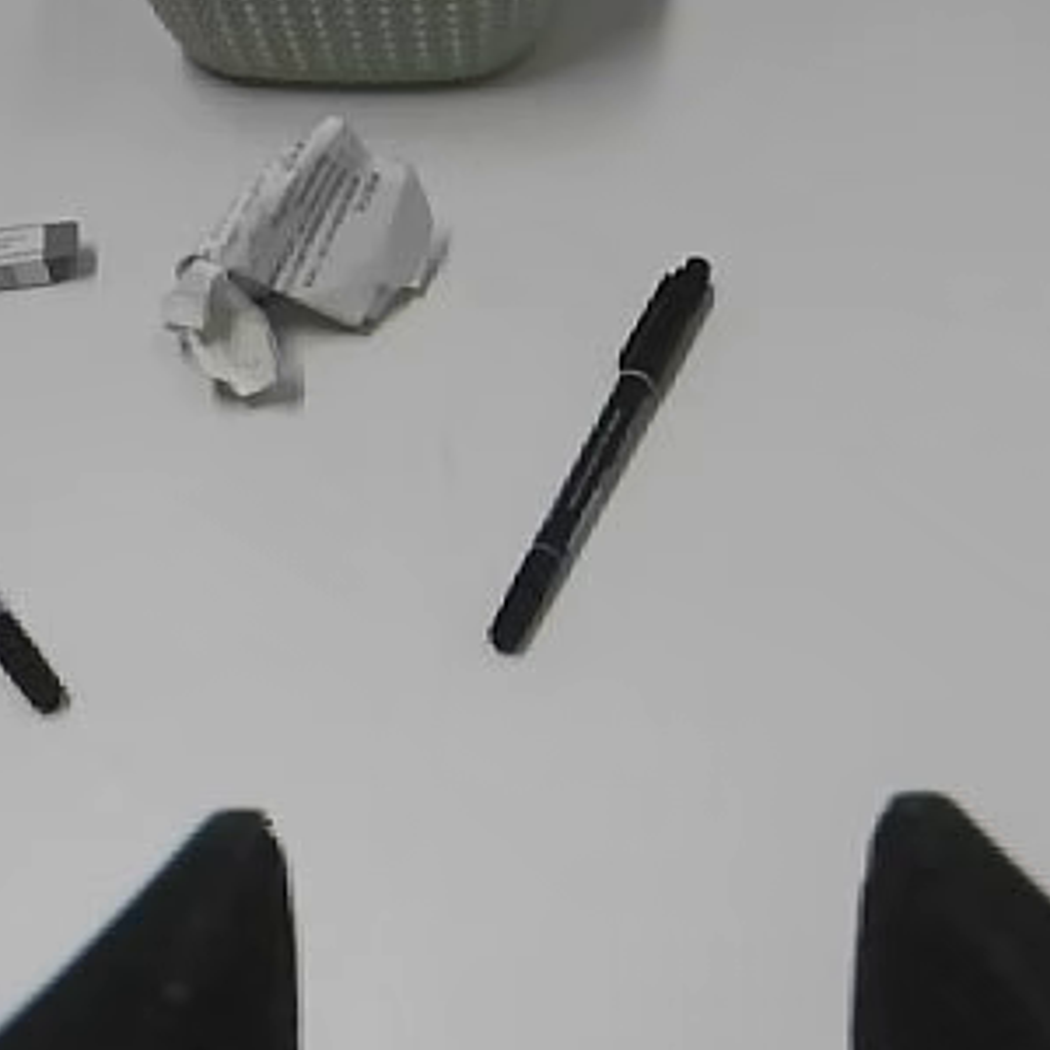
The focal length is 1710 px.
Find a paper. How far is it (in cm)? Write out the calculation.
Pixel: (330, 232)
Endpoints: (184, 355), (413, 172)
Apparent size = √((413 - 184)² + (355 - 172)²) = 293 px
Actual size ≈ 8.1 cm
Depth = focal length · actual size / apparent size = 1710 · 8.1 / 293 = 47.3 cm
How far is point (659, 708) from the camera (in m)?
0.397
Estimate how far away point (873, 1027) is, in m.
0.115
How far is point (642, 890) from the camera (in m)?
0.369
